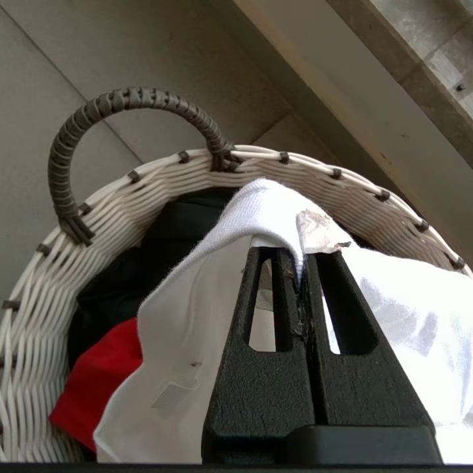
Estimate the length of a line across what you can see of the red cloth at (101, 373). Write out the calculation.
True size ≈ 9.6 cm
Edge pixels: (70, 434), (131, 318)
Size in the image = √((131 − 70)² + (434 − 318)²) = 131 px
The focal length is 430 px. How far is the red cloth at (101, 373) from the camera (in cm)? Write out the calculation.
Distance from the camera = focal length × true size / size in the image = 430 × 9.6 / 131 = 31.5 cm
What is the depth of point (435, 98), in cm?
43.8
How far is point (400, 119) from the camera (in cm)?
51.4
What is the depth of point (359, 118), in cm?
57.8
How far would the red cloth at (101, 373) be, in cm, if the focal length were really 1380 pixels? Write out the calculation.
Distance from the camera = focal length × true size / size in the image = 1380 × 9.6 / 131 = 101.1 cm
